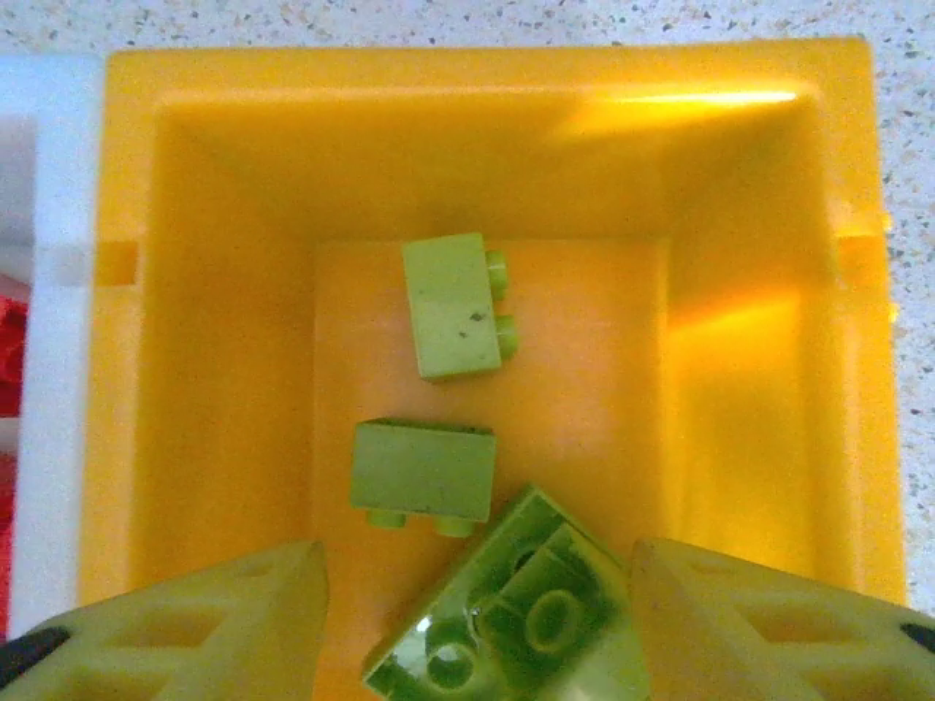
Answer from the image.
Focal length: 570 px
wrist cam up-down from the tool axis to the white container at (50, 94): 70 millimeters up
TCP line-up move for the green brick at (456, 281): 5 millimeters to the left, then 30 millimeters up
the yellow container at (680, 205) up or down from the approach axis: up
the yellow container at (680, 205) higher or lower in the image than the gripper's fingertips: higher
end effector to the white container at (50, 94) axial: 31 millimeters
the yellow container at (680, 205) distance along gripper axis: 63 millimeters
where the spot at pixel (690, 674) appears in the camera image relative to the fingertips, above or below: below
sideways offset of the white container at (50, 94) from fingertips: 68 millimeters to the left
